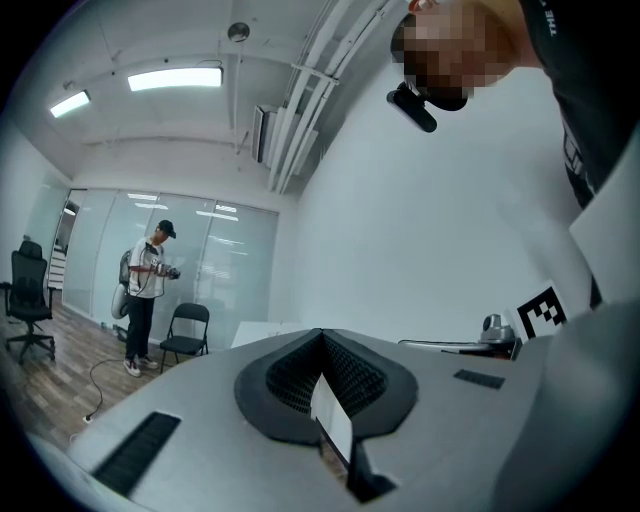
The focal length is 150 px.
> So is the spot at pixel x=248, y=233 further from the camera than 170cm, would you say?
Yes.
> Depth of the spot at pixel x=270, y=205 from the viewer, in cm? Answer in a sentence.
I'd estimate 241cm.
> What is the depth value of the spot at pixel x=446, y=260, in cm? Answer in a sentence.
It's about 41cm away.
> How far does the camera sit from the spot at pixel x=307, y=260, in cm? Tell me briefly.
Maybe 173cm.
